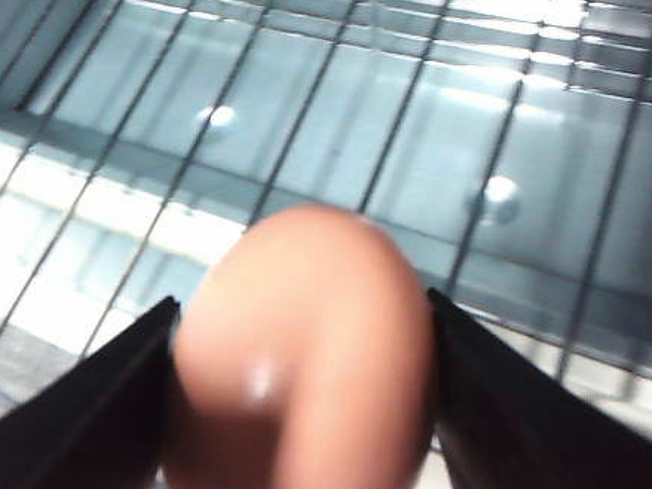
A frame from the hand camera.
how much distance between gripper fingers and the egg
about 3.4cm
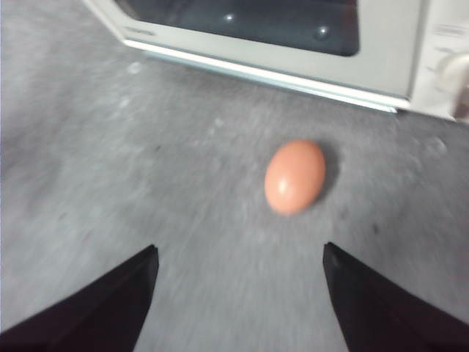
how much distance between gripper fingers and the egg
about 12.9cm
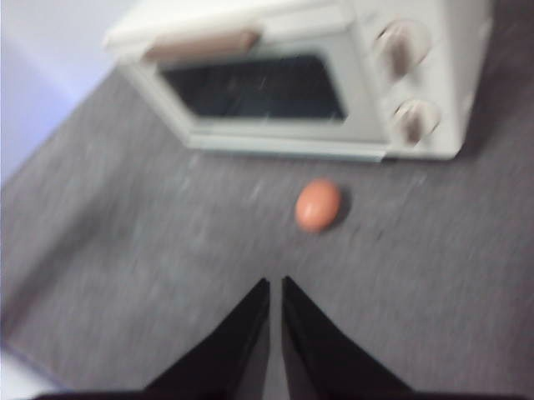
how much distance between gripper fingers and the egg
about 25.8cm
